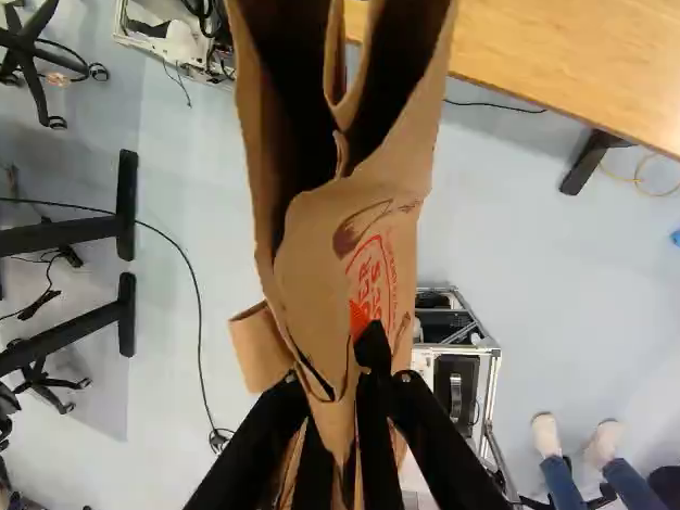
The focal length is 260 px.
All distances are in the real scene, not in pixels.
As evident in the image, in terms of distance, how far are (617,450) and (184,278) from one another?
8.276 feet

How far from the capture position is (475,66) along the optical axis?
1.354 ft

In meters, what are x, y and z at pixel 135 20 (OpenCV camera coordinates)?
(-0.492, -0.565, 0.635)

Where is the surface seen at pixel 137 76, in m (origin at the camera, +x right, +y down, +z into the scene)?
(-0.911, -0.803, 1.198)

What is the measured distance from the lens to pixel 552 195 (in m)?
1.032

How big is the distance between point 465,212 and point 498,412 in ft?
3.520

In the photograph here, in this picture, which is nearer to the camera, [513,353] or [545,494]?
[513,353]

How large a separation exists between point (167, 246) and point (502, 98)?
5.475ft

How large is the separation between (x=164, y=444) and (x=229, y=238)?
1709 millimetres

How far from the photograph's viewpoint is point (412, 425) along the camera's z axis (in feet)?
0.345

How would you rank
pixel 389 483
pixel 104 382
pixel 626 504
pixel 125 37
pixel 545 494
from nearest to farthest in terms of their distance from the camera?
pixel 389 483
pixel 125 37
pixel 626 504
pixel 545 494
pixel 104 382

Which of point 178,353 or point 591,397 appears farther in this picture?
point 178,353

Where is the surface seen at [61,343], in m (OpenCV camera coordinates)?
(-1.317, 0.419, 1.202)

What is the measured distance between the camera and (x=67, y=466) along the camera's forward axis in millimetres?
2173

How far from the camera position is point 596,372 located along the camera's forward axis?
116.7cm

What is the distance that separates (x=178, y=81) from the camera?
1.154 meters

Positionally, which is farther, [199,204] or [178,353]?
[178,353]

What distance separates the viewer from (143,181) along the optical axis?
4.339ft

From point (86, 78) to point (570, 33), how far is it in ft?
5.928

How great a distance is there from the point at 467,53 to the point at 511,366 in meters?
1.358

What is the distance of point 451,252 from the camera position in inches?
45.21

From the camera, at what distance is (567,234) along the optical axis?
105.8cm

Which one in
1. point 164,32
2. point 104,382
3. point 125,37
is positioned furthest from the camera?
point 104,382
